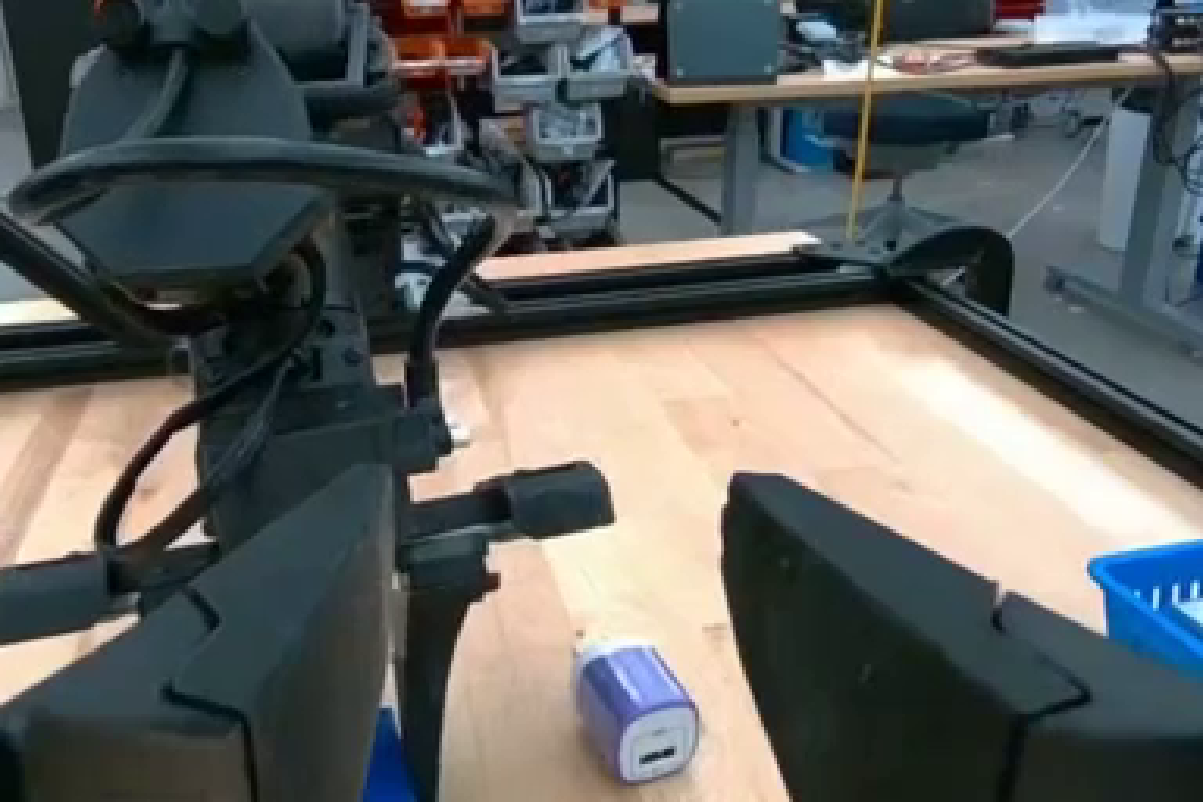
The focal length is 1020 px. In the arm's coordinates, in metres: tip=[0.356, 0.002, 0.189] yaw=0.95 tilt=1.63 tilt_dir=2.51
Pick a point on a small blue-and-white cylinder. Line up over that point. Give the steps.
Small blue-and-white cylinder: at (634, 709)
Where the gripper would land: below the picture
Gap right in the picture ≈ 0.033 m
Gap up in the picture ≈ 0.162 m
Picture right, in the arm's axes = (cos(yaw), sin(yaw)) = (cos(0.95), sin(0.95)) = (0.582, 0.813)
Picture up, in the arm's axes = (-sin(yaw), cos(yaw)) = (-0.813, 0.582)
Move = gap right × picture right + gap up × picture up = 0.033 × (0.582, 0.813) + 0.162 × (-0.813, 0.582) = (-0.112, 0.121) m
Target = tip + move = (0.356, 0.002) + (-0.112, 0.121) = (0.244, 0.123) m
Distance to move = √((-0.112)² + 0.121²) = 0.165 m
Lined up before the move (within 0.02 m)? 0.165 ≥ 0.02, so no
